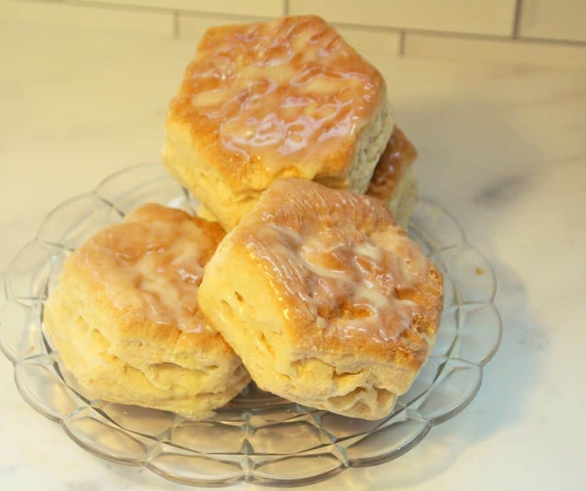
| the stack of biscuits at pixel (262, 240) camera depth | 0.434 metres |
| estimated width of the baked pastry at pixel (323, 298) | 0.074 metres |
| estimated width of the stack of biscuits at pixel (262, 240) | 0.133 metres |
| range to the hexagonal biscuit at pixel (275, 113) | 0.485 metres |
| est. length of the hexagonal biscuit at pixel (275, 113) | 0.081 metres |
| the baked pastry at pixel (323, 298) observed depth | 0.431 metres |
